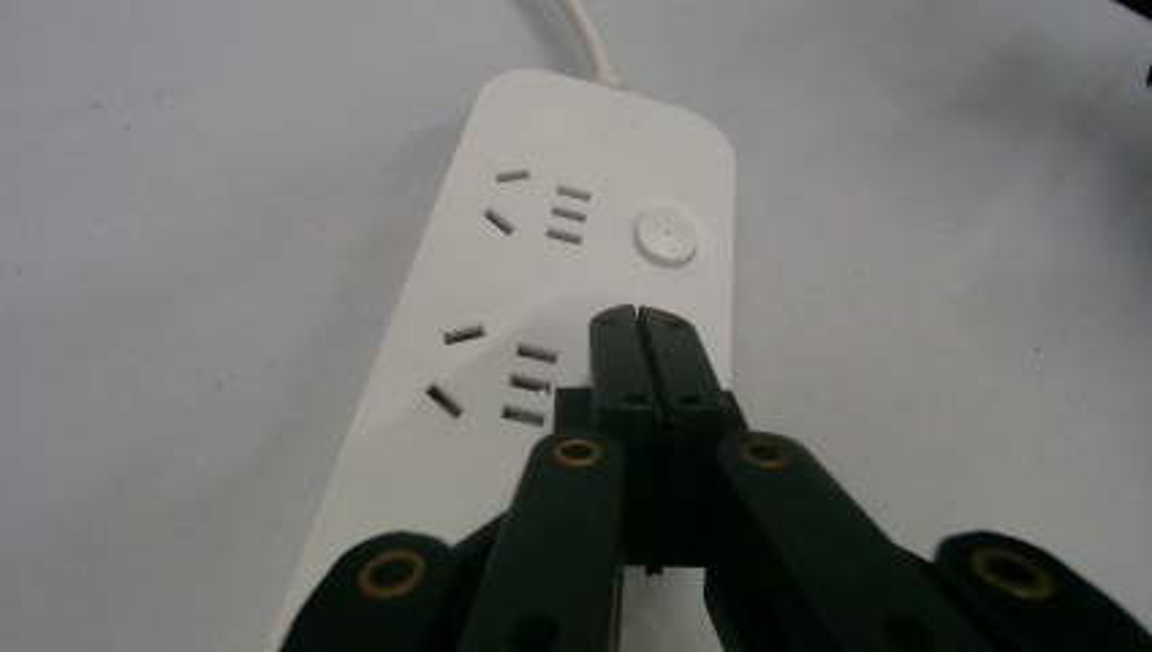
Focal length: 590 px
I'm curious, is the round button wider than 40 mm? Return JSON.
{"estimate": false}
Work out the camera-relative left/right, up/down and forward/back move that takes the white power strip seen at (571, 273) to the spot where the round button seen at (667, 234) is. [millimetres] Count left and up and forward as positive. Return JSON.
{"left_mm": -21, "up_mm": 9, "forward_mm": 8}
